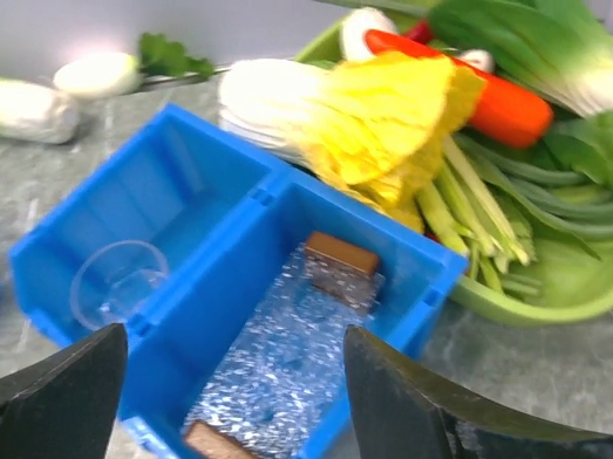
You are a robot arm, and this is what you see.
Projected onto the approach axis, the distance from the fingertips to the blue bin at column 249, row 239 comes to 6.7 inches.
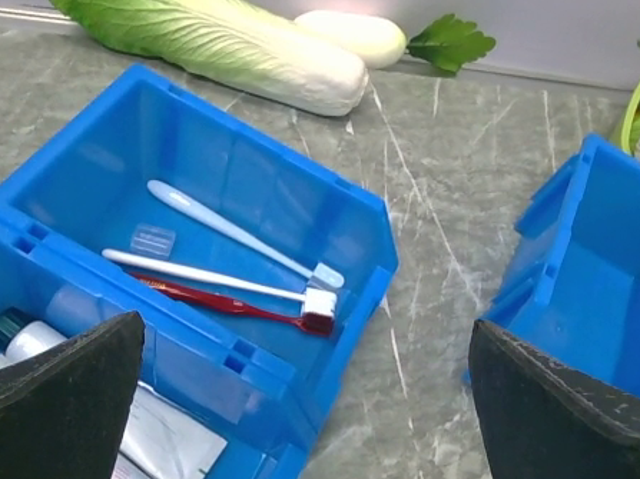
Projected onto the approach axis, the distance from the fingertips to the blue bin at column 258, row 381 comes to 2.6 inches.
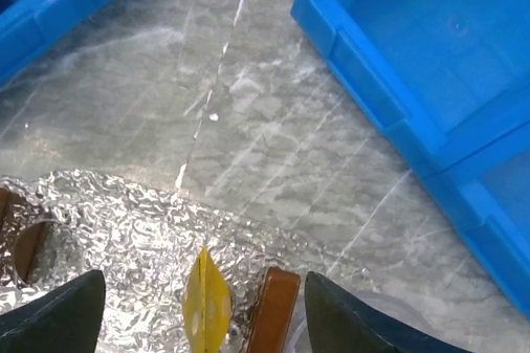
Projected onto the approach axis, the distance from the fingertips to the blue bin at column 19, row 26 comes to 7.4 inches.
